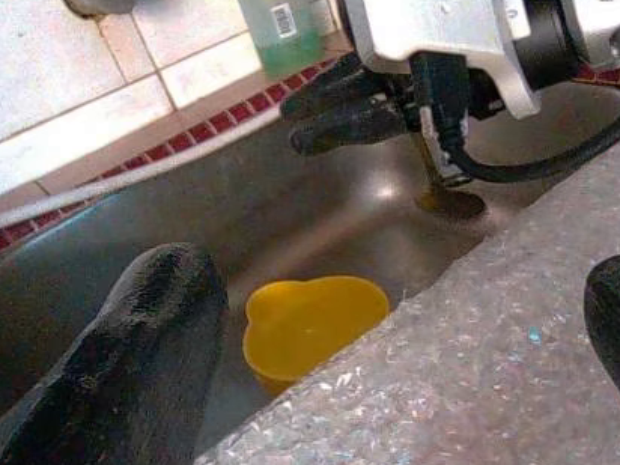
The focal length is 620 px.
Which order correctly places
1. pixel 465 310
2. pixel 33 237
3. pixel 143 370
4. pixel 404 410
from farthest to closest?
pixel 33 237, pixel 465 310, pixel 404 410, pixel 143 370

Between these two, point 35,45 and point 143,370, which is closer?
point 143,370

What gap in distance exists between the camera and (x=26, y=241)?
43.9 cm

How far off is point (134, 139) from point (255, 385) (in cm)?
22.9

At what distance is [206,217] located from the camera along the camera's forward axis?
1.647 ft

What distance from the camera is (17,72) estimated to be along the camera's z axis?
492mm

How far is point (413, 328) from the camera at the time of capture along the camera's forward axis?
18.6 cm

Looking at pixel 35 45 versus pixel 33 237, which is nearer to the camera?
pixel 33 237

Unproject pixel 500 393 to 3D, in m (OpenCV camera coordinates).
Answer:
(0.052, 0.044, 0.160)

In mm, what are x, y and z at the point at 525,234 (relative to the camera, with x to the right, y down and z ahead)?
(76, 0, 208)

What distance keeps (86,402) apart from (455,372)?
0.12 meters

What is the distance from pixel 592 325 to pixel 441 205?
18.33 inches

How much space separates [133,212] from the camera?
0.47 m

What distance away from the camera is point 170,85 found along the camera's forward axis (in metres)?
0.56

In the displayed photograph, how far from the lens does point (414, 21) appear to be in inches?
7.84

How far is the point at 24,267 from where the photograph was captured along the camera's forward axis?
0.44 meters

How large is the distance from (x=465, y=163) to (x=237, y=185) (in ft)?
1.07

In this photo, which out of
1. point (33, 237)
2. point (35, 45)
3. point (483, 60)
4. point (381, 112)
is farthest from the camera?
point (35, 45)

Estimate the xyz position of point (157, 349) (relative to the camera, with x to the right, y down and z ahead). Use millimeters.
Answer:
(-18, 14, 75)

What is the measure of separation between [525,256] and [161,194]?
1.103 feet

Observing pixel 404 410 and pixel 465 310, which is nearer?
pixel 404 410

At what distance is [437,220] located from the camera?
21.68 inches

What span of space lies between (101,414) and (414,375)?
4.79 inches
